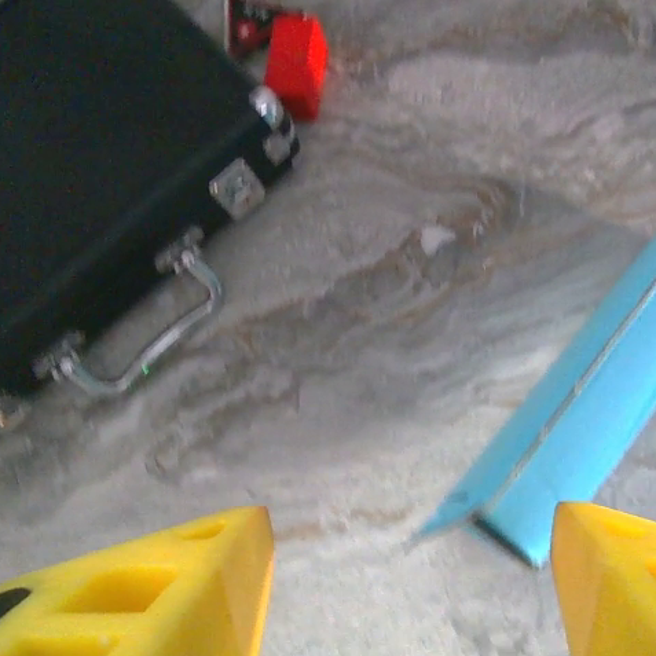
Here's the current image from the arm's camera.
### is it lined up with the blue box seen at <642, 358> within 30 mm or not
No

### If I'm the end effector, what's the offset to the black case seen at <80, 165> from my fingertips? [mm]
188 to the left; 25 up; 245 forward

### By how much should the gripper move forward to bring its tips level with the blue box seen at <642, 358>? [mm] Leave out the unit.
80

